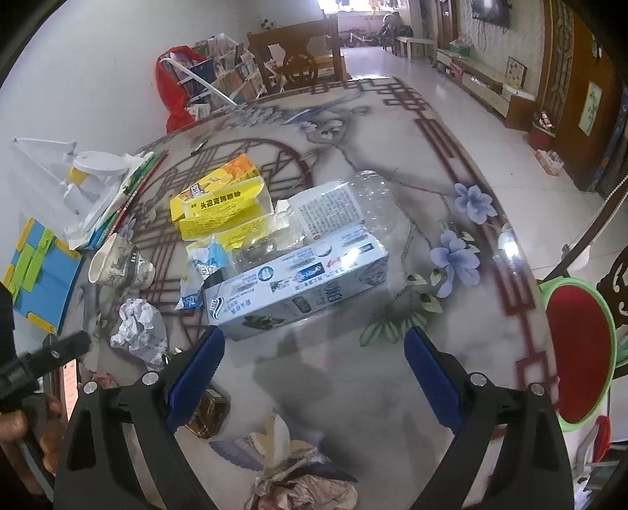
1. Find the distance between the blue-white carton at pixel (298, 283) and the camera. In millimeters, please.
174
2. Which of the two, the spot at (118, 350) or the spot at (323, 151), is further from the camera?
spot at (323, 151)
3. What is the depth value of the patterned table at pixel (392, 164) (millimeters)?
292
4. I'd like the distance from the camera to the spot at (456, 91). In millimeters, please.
1933
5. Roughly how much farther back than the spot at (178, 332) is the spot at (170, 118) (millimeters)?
555
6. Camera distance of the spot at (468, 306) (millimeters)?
183
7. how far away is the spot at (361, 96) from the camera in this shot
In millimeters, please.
430
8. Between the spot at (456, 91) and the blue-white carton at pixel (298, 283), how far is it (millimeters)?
3210
